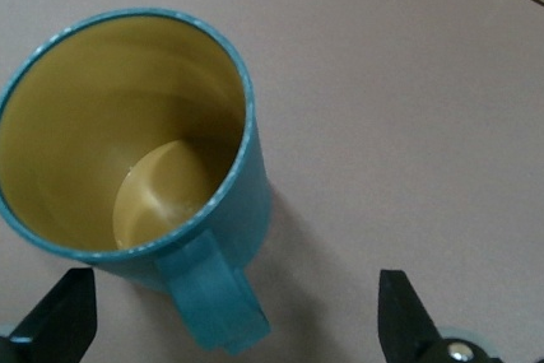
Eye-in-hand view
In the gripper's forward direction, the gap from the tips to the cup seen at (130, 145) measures 7 centimeters.
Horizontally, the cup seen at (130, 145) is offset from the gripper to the left.
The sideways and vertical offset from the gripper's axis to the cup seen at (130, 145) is 5 centimeters to the left and 4 centimeters up.
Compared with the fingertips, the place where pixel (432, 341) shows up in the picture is lower.
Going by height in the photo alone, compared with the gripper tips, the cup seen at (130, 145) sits higher.
